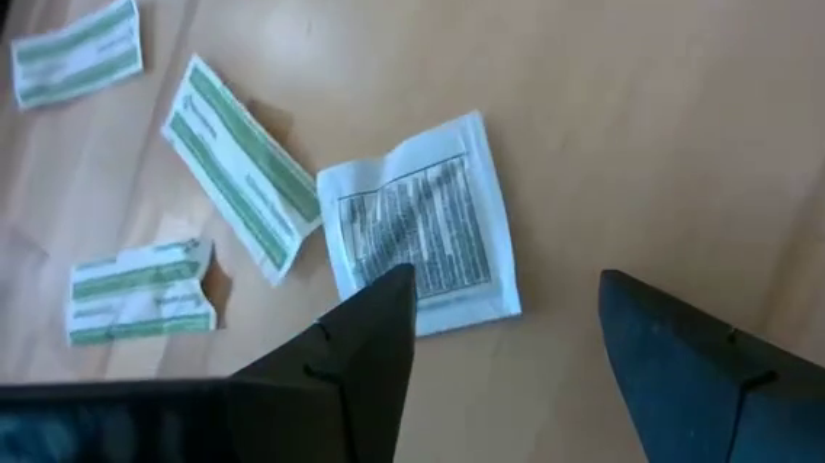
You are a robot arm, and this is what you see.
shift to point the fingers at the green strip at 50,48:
Left: 206 mm / up: 50 mm.
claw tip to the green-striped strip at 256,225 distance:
93 mm.
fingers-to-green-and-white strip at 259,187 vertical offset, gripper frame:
Up: 8 mm.
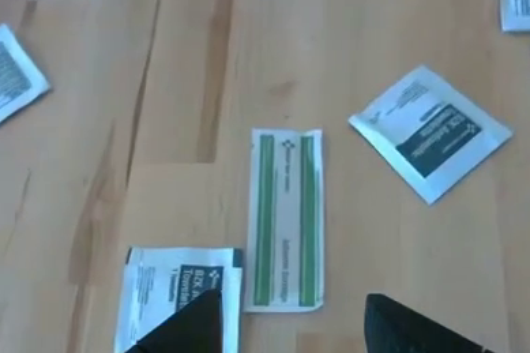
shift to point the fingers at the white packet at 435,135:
Right: 72 mm / up: 28 mm.
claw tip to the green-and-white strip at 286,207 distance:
102 mm.
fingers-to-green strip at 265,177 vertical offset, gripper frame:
Up: 8 mm.
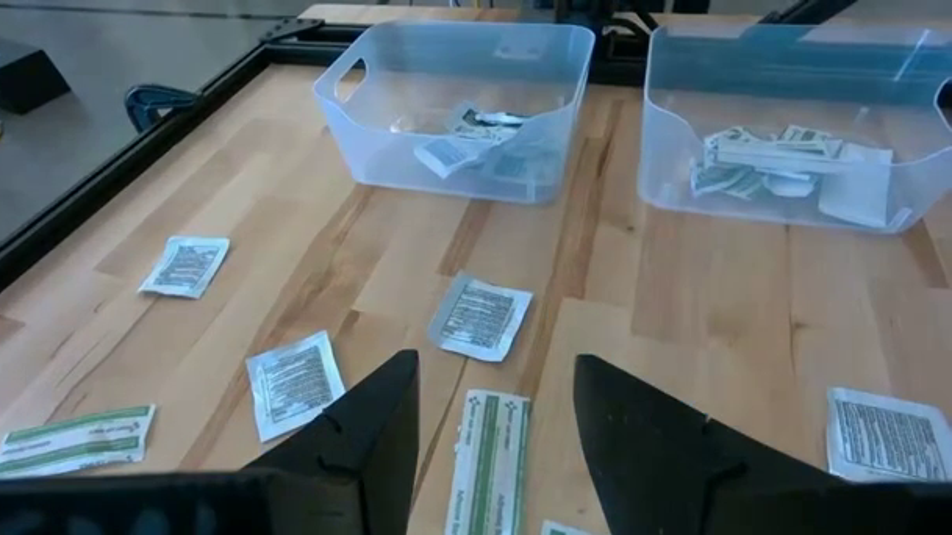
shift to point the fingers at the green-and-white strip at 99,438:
Left: 214 mm / down: 124 mm.
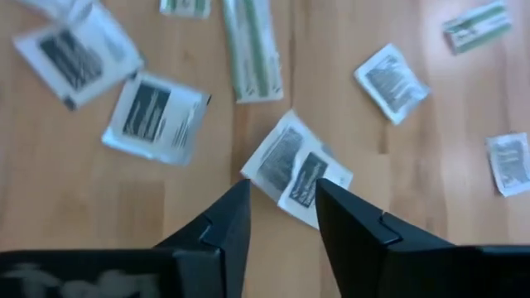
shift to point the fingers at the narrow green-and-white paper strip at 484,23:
Right: 211 mm / up: 77 mm.
